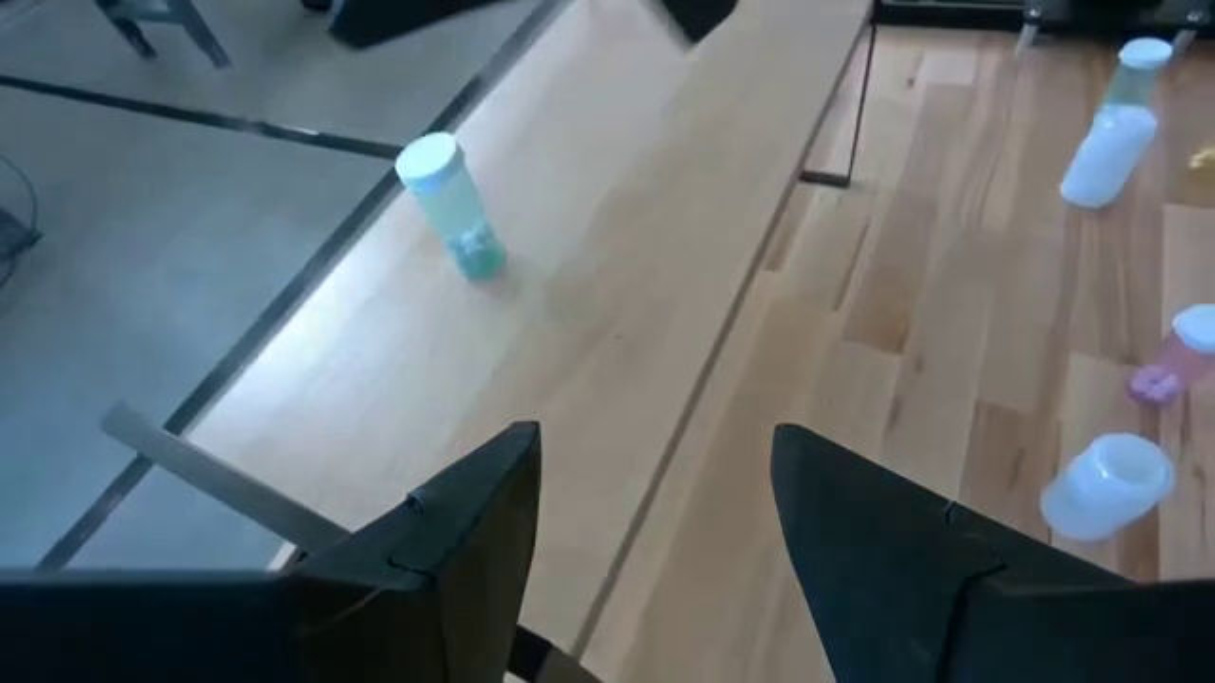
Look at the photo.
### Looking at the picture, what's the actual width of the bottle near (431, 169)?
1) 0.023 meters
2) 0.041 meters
1)

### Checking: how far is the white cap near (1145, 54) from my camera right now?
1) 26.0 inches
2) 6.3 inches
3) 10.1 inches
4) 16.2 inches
4)

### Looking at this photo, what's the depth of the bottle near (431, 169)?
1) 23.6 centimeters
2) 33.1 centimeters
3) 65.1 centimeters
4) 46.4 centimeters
1)

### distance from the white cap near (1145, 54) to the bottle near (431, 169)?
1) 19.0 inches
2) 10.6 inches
1)

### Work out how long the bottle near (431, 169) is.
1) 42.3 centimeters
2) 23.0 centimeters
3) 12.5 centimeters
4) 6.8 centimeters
4)

